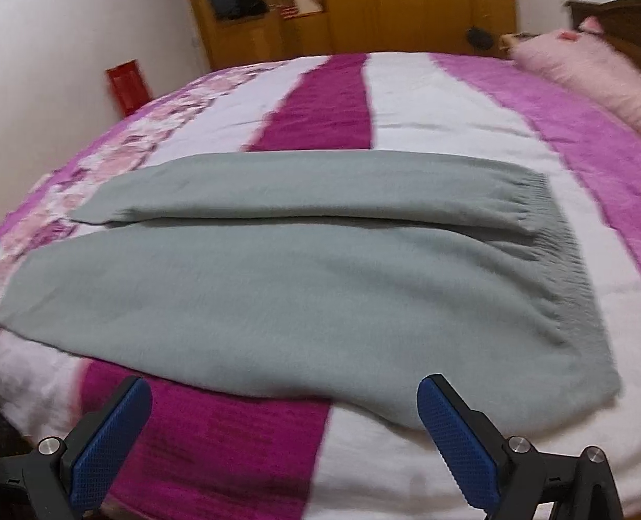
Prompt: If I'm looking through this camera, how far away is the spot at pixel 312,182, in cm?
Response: 33 centimeters

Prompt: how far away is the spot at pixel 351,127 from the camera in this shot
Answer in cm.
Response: 47 centimeters

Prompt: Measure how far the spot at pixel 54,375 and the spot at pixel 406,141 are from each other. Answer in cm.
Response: 48 centimeters

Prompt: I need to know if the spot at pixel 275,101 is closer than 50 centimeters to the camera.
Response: No

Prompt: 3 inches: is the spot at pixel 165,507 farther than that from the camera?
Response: Yes

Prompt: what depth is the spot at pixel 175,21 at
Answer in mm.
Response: 2291 millimeters

